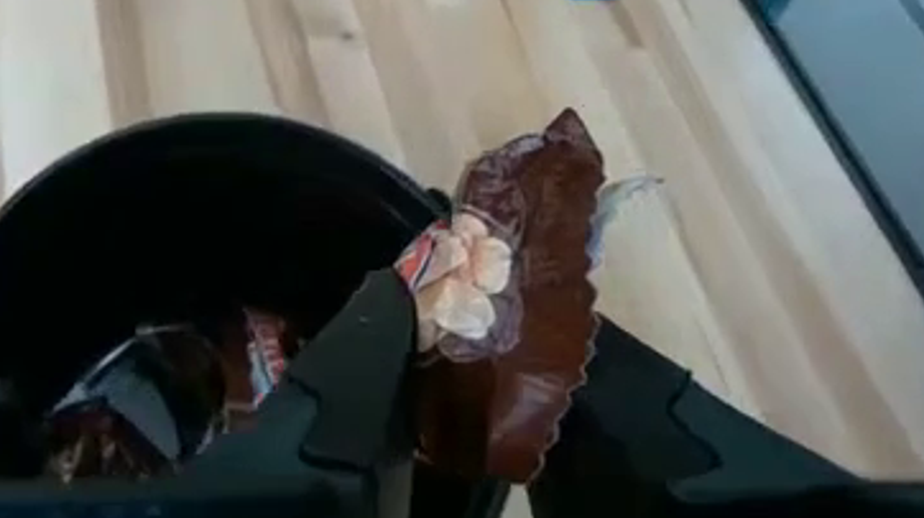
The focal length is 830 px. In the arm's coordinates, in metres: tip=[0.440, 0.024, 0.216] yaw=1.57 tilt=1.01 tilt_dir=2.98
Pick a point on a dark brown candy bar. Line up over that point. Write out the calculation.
Dark brown candy bar: pixel (514, 292)
Where the gripper would land: (464, 310)
Offset right in the image ≈ -0.003 m
Offset up in the image ≈ -0.009 m, after correcting for the viewing angle (in raw pixels, the point is above the landing spot)
Image right, in the arm's axes = (cos(yaw), sin(yaw)) = (cos(1.57), sin(1.57)) = (0.001, 1.000)
Image up, in the arm's axes = (-sin(yaw), cos(yaw)) = (-1.000, 0.001)
Move = offset right * image right + offset up * image up = -0.003 * (0.001, 1.000) + (-0.009) * (-1.000, 0.001) = (0.009, -0.003) m
New position = tip + move = (0.440, 0.024) + (0.009, -0.003) = (0.449, 0.021) m
Distance to move = sqrt(0.009^2 + (-0.003)^2) = 0.009 m
Lined up before moving (within 0.02 m)? 0.009 < 0.02, so yes
